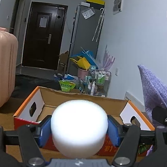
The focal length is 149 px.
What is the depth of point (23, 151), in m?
0.068
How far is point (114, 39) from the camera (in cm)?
209.5
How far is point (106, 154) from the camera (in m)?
0.305
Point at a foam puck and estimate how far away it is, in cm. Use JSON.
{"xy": [79, 128], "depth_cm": 11.8}
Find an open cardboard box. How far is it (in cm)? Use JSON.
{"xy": [130, 110], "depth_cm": 47.7}
